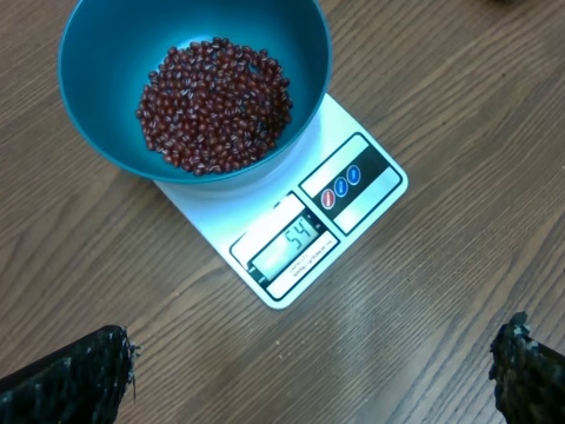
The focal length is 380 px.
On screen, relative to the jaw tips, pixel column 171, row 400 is lower.
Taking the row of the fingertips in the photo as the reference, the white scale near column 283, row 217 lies above it.
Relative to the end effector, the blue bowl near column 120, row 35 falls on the left.
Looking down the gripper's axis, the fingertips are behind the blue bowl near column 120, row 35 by 22.5 centimetres.
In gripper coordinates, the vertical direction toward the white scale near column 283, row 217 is down.
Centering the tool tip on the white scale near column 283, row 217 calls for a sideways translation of 2.6 centimetres left.
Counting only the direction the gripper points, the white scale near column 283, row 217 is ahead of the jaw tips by 19.5 centimetres.
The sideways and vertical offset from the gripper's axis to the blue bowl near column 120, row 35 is 13.9 centimetres left and 6.7 centimetres up.
